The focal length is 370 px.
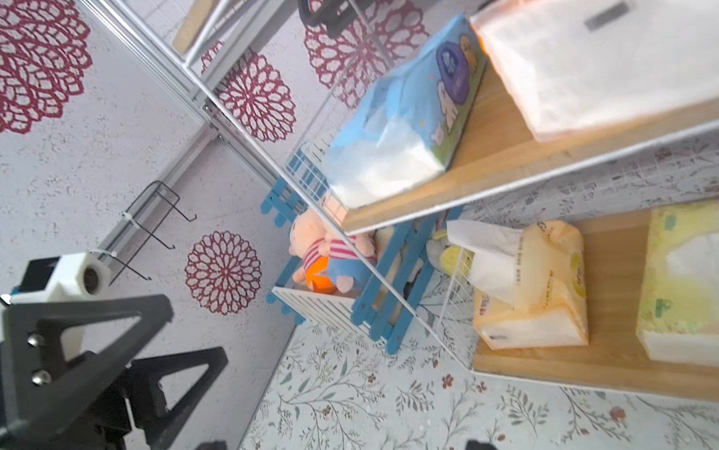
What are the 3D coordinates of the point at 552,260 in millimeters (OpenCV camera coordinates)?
(193, 35, 375)

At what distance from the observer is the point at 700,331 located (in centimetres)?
26.7

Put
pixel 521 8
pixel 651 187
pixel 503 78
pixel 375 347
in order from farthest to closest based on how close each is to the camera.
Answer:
pixel 375 347, pixel 651 187, pixel 503 78, pixel 521 8

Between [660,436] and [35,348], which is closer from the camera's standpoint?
[35,348]

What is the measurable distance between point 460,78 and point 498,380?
0.303 meters

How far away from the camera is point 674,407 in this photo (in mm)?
297

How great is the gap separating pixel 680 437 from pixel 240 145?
0.832m

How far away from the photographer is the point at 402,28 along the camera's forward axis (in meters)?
0.563

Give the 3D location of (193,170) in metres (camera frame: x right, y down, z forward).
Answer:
(-0.357, -0.107, 0.778)

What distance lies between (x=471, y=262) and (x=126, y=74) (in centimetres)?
72.5

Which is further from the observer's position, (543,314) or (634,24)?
(543,314)

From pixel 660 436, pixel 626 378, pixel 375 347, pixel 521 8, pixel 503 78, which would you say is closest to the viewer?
pixel 521 8

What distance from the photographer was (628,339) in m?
0.340

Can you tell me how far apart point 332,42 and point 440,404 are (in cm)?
53.0

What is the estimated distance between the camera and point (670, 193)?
425 millimetres

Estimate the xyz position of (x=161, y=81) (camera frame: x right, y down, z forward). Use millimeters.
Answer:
(-410, -272, 761)

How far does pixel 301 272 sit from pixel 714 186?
566 mm

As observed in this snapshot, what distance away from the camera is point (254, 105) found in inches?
30.18

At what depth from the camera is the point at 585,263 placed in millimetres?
416

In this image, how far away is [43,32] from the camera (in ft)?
2.096

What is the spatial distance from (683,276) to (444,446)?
26.9 cm

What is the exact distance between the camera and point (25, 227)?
56.3 cm
